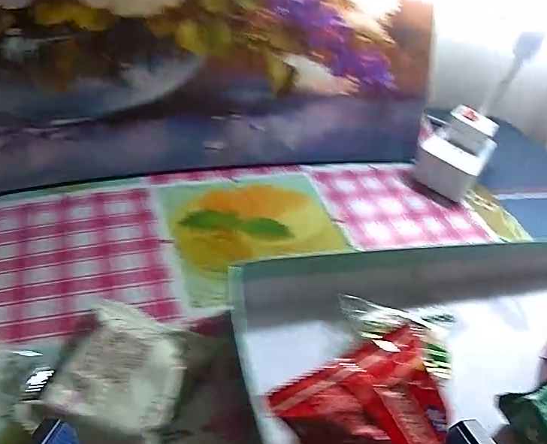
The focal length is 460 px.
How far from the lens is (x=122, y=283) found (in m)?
0.247

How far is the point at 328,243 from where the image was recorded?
301 millimetres

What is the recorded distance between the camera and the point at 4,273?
0.240 m

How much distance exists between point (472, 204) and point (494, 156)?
0.127 meters

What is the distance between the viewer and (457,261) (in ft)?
0.904

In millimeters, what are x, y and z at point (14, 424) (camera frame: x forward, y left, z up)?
(172, 119, -88)

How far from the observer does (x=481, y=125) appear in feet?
1.245

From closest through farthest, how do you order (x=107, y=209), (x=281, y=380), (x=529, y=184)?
(x=281, y=380) → (x=107, y=209) → (x=529, y=184)

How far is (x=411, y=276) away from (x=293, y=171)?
0.446 feet

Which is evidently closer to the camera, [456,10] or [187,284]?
[187,284]

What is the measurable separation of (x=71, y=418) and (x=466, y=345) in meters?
0.212

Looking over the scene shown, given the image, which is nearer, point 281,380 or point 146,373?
point 146,373

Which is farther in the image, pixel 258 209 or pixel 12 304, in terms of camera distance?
pixel 258 209

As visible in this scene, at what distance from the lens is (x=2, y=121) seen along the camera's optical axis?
0.277 metres

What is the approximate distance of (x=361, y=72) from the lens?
35.5cm

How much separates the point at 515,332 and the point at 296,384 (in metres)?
0.177

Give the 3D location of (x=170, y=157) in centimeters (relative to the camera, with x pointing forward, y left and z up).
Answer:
(33.3, 7.4, 4.9)

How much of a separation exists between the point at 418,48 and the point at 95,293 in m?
0.314

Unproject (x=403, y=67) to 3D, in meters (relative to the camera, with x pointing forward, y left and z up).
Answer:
(0.365, -0.109, 0.133)

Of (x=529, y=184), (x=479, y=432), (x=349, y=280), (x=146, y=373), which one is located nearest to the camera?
(x=479, y=432)

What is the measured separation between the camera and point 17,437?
0.167m

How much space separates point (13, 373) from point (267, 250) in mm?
164

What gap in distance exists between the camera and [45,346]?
207 mm
